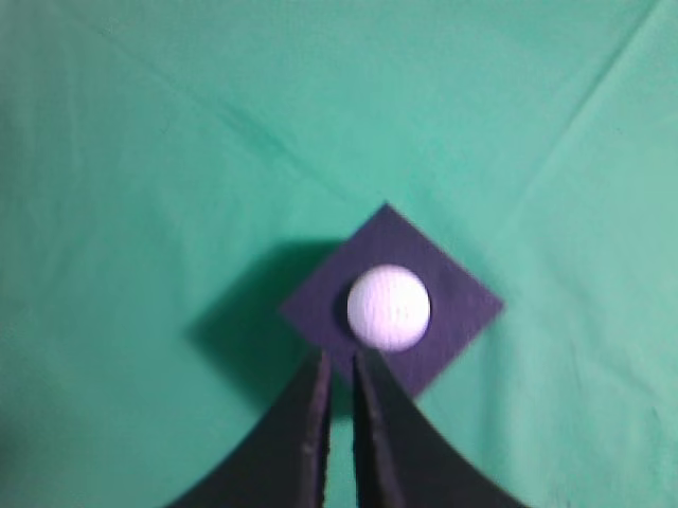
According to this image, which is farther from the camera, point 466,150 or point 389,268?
point 466,150

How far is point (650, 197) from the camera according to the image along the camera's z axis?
336 mm

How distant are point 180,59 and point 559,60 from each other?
28.1 centimetres

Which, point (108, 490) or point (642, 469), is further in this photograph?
point (108, 490)

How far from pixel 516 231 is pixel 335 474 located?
0.627 feet

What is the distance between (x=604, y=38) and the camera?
0.367m

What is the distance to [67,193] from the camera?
1.274 feet

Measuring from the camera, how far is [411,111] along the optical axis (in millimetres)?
371

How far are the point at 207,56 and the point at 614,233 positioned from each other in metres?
0.317

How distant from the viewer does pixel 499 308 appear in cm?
25.0

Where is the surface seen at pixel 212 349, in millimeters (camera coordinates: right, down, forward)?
(-86, 76, 346)

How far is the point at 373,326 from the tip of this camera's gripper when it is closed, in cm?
12.6

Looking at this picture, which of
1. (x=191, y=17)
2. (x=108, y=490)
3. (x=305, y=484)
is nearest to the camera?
(x=305, y=484)

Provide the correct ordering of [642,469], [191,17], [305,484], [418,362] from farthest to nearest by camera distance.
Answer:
1. [191,17]
2. [642,469]
3. [418,362]
4. [305,484]

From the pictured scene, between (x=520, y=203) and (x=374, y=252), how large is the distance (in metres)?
0.134

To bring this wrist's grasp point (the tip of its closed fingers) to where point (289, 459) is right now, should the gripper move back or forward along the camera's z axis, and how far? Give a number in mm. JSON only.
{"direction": "back", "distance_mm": 48}

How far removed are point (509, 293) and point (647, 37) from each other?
20.6 cm

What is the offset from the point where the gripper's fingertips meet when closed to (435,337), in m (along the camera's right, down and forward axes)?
(0.047, 0.024, 0.129)

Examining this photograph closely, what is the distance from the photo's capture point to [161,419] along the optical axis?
339mm

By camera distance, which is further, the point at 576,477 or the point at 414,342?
the point at 576,477

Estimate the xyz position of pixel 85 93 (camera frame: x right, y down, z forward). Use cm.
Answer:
(-20.0, -11.0, 40.9)

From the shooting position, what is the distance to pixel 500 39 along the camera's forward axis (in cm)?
37.6

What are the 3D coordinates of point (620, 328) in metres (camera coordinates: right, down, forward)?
(0.170, 0.057, 0.320)

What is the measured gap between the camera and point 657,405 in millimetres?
307

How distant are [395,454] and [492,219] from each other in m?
0.288

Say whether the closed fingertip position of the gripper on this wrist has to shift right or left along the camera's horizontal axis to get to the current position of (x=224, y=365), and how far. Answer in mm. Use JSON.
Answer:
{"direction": "left", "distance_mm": 76}

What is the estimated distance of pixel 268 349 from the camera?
342 mm
